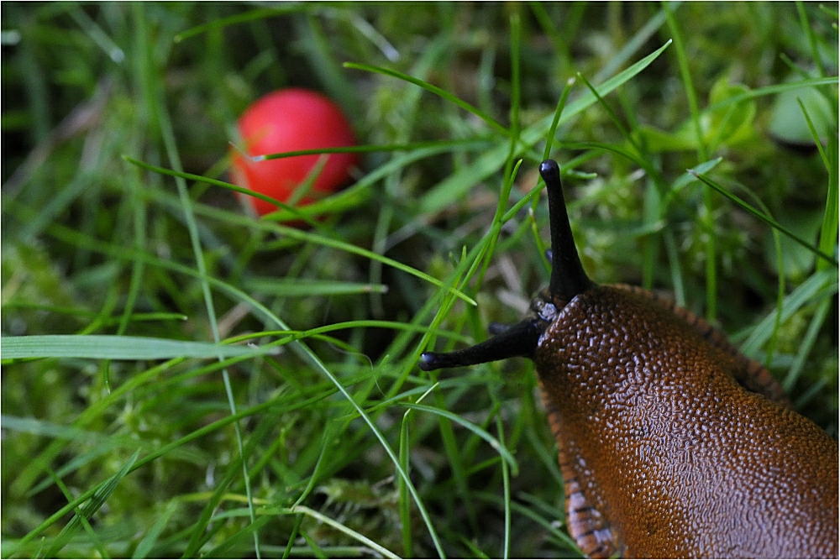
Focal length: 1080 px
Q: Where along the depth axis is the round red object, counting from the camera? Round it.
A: 4 inches
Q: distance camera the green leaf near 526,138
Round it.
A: 3 inches
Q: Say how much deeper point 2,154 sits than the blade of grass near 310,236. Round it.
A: 1 inch
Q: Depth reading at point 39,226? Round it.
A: 4 inches
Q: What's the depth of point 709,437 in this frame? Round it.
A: 3 inches
